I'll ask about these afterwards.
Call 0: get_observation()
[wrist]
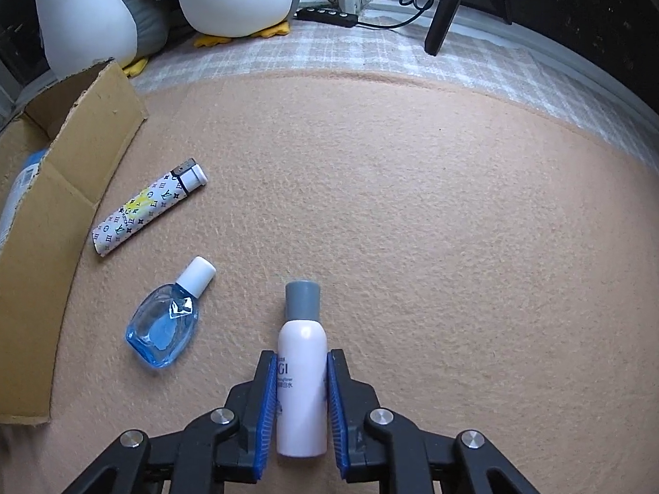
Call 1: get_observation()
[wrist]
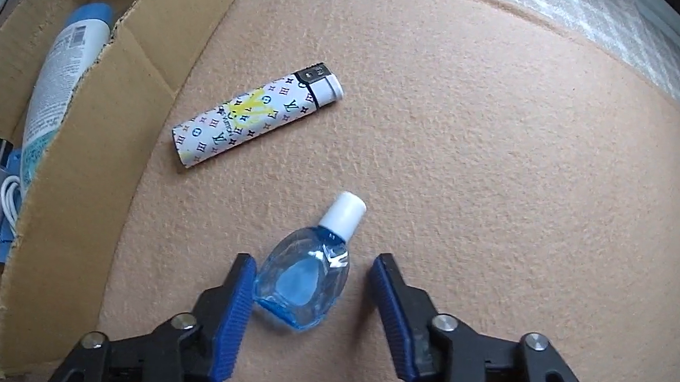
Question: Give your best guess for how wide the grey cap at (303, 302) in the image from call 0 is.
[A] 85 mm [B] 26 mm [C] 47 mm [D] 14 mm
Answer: [D]

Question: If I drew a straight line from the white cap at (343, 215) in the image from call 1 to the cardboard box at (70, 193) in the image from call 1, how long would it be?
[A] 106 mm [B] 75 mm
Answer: [A]

